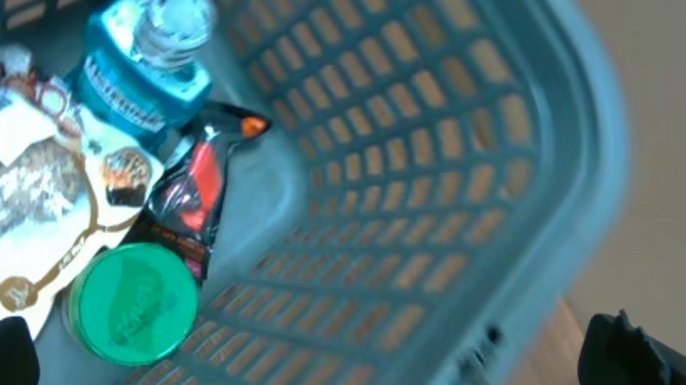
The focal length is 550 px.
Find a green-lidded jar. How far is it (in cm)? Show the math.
Location: (133, 293)
Endpoints: (91, 261), (176, 347)
Span in pixels = √((176 - 91)² + (347 - 261)²) = 121 px
Actual span ≈ 6.7 cm
Depth = focal length · actual span / span in pixels = 550 · 6.7 / 121 = 30.5 cm
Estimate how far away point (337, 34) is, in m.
0.35
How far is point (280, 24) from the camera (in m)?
0.39
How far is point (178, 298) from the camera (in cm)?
30.9
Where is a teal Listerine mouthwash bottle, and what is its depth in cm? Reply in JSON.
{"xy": [144, 82], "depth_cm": 29.4}
